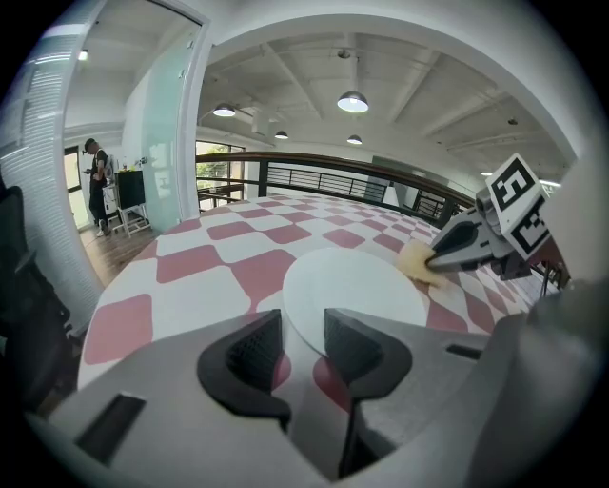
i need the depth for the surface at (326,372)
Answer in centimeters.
8.0

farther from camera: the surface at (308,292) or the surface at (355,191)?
surface at (355,191)

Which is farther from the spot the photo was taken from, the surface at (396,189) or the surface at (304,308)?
surface at (396,189)

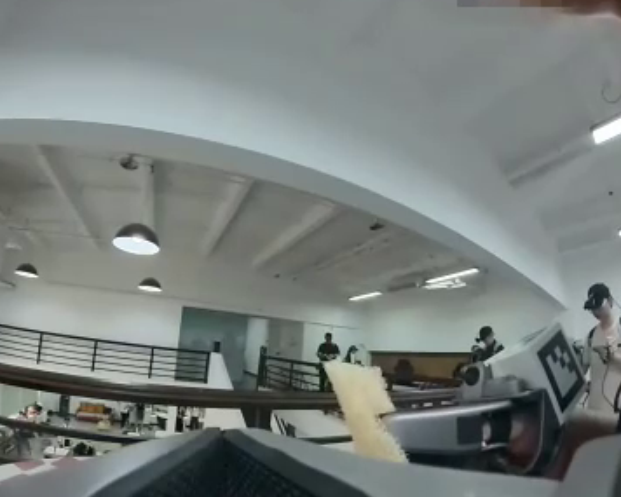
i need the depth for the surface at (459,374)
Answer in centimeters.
551.1

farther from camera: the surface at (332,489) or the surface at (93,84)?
surface at (93,84)

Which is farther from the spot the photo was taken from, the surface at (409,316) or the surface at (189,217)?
surface at (409,316)

